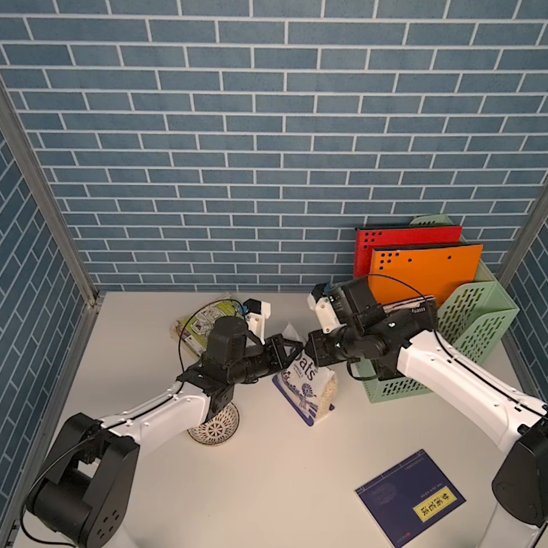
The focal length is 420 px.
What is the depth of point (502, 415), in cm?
48.9
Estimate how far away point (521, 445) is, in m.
0.453
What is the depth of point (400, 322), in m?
0.611
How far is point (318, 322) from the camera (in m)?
0.767
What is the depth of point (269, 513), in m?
0.845
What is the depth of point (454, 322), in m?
0.973
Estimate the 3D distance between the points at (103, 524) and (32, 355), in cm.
66.0
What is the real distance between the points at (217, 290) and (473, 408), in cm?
87.6
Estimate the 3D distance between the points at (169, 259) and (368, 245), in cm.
55.3
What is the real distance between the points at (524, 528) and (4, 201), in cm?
107.5
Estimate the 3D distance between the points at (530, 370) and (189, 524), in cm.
93.1
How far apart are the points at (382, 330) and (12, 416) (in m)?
0.793
